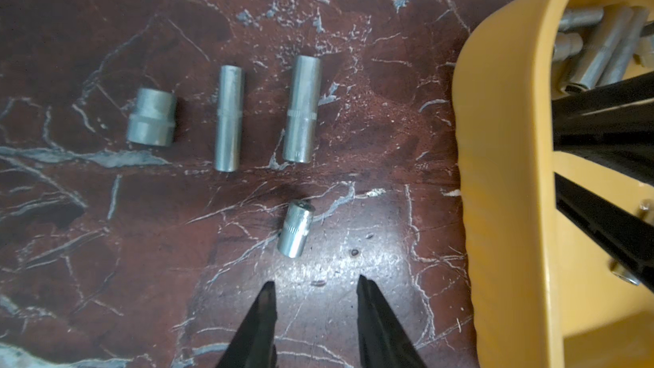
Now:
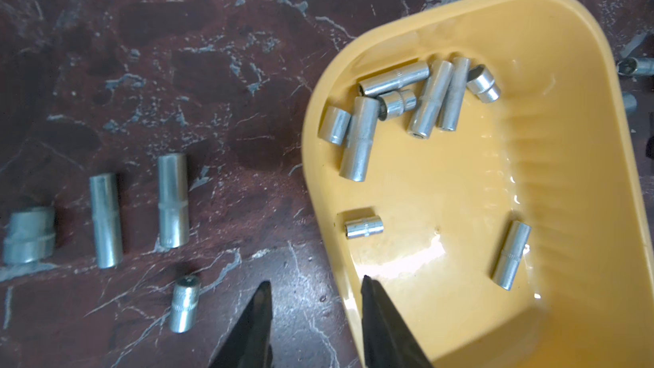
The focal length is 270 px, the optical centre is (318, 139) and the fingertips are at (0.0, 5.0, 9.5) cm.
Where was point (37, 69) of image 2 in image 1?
out of view
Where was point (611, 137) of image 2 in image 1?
out of view
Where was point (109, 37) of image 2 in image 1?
out of view
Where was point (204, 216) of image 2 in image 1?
[325, 139]
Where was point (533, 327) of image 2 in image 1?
[638, 335]
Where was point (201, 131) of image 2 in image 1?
[336, 42]
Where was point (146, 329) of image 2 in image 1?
[247, 250]
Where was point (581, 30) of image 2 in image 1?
out of view
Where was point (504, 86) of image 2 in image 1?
out of view
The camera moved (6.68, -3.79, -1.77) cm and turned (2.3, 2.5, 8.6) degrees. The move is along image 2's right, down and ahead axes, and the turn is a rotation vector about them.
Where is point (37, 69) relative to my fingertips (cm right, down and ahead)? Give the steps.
Match in image 1: out of view, so can't triangulate
Depth ≈ 14.4 cm
Right of the camera ≈ -15.1 cm
Down from the camera ≈ -3.5 cm
From the fingertips = (right, down, depth) − fingertips = (-15.1, -3.5, 14.4) − (0.0, 5.0, 9.5) = (-15.1, -8.5, 4.9) cm
Between the fingers? no
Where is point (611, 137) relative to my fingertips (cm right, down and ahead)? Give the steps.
Match in image 1: out of view, so can't triangulate
Depth ≈ 14.2 cm
Right of the camera = (x − centre x) × depth ÷ focal length = (611 − 318) × 14.2 ÷ 270 = 15.4 cm
Down from the camera = (y − centre y) × depth ÷ focal length = (137 − 139) × 14.2 ÷ 270 = -0.1 cm
From the fingertips = (right, down, depth) − fingertips = (15.4, -0.1, 14.2) − (0.0, 5.0, 9.5) = (15.4, -5.1, 4.7) cm
Between the fingers? no
